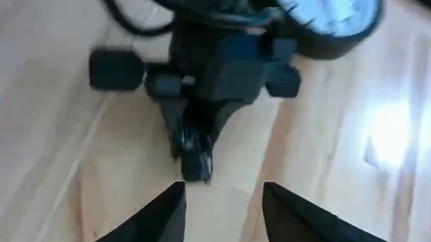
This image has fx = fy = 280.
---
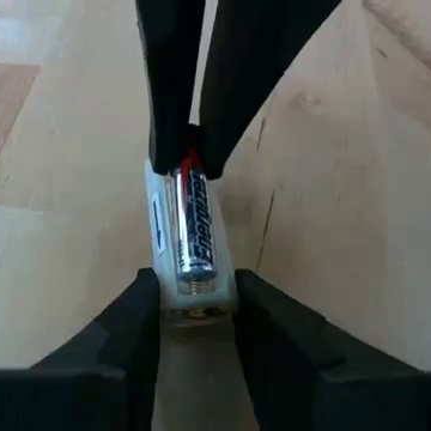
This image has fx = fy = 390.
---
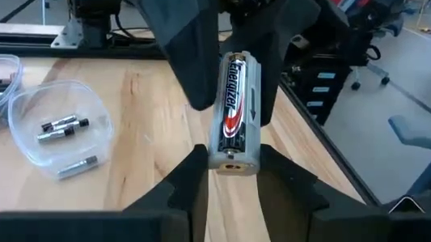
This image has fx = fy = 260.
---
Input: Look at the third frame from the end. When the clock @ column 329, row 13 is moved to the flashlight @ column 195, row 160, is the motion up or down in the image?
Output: Down
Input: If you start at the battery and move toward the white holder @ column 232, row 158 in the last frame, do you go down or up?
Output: Down
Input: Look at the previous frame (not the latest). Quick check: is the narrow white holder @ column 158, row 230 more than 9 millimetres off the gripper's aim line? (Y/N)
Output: Y
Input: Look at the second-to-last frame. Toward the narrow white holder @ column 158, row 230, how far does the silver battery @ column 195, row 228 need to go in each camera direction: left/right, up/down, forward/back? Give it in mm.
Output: Left: 9 millimetres, down: 1 millimetre, forward: 8 millimetres
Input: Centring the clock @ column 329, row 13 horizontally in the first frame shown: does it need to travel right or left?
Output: Left
